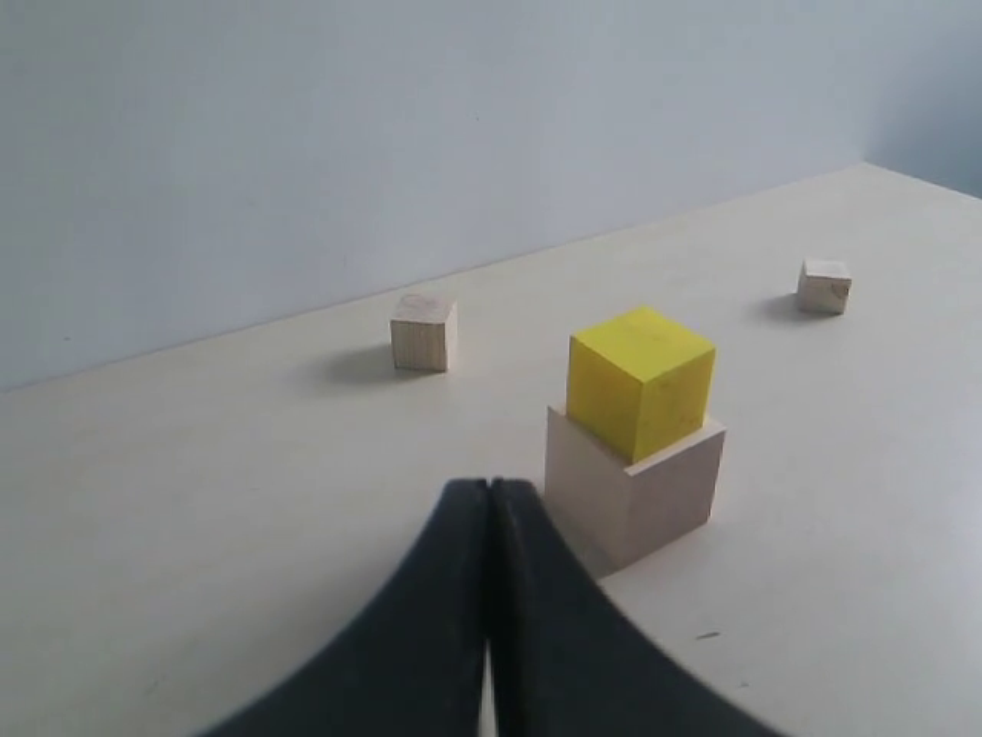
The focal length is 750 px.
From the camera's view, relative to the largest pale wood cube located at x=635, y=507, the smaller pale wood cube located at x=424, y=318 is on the left.
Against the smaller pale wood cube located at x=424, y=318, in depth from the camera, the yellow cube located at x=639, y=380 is closer.
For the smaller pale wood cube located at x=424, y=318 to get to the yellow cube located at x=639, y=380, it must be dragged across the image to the right.
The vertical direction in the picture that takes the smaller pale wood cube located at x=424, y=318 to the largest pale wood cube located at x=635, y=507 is down.
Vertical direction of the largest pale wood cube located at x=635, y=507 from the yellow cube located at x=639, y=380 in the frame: down
